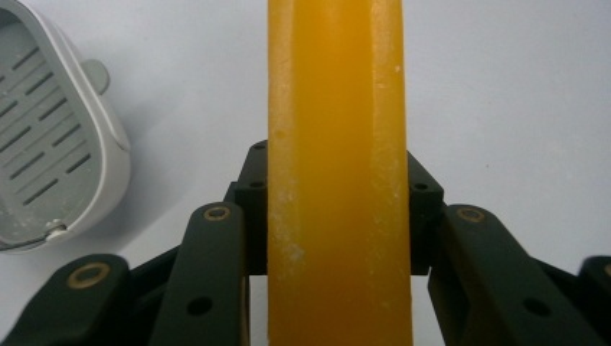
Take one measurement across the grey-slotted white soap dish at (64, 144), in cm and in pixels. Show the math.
True span ≈ 10.0 cm
Edge pixels: (64, 38), (64, 238)
Span in pixels = 238 − 38 = 200 px
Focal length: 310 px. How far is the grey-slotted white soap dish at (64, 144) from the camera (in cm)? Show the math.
Depth = focal length × true span ÷ span in pixels = 310 × 10.0 ÷ 200 = 15.5 cm
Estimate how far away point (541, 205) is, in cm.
20.9
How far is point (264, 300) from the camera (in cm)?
18.9
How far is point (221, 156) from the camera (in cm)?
20.1
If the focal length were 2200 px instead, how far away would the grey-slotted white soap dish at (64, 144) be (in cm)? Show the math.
Depth = focal length × true span ÷ span in pixels = 2200 × 10.0 ÷ 200 = 110.0 cm
